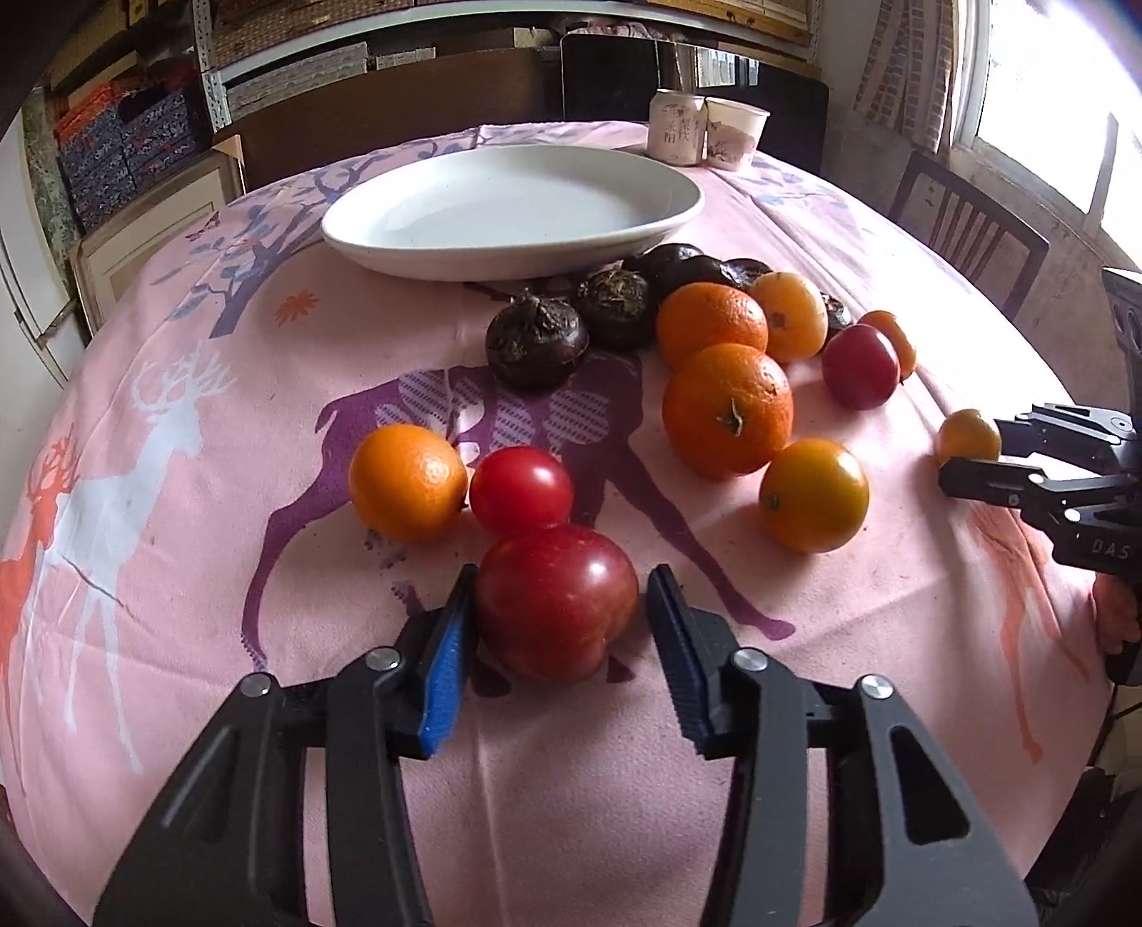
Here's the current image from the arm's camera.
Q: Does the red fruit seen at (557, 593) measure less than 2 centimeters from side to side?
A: no
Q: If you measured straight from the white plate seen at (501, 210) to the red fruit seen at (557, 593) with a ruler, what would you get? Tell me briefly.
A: Roughly 28.6 centimeters.
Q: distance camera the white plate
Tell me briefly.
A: 27.5 centimeters from the camera.
